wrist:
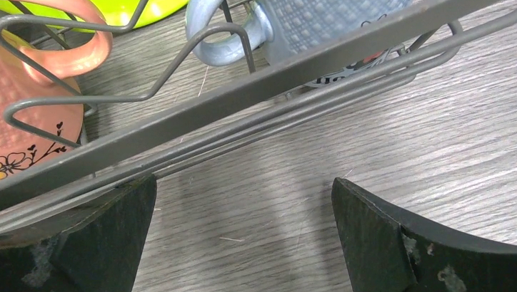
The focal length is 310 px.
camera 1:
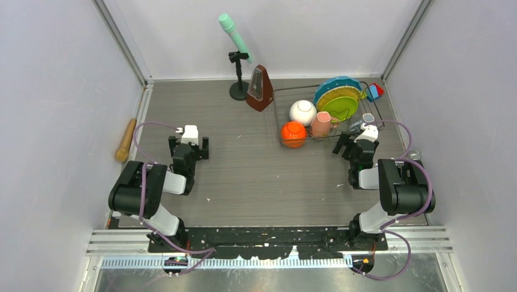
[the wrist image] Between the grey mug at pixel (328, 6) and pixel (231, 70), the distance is 9.3 centimetres.
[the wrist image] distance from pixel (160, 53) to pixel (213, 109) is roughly 12.7 centimetres
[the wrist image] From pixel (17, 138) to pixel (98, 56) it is 5.0 centimetres.
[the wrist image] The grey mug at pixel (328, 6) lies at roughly 10.5 centimetres from the camera.
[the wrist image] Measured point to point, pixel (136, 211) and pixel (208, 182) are 5.1 centimetres apart.
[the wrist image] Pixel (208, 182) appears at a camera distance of 17.1 centimetres.
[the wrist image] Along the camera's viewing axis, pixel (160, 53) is 19.7 centimetres out.
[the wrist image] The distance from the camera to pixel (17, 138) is 12.7 centimetres.
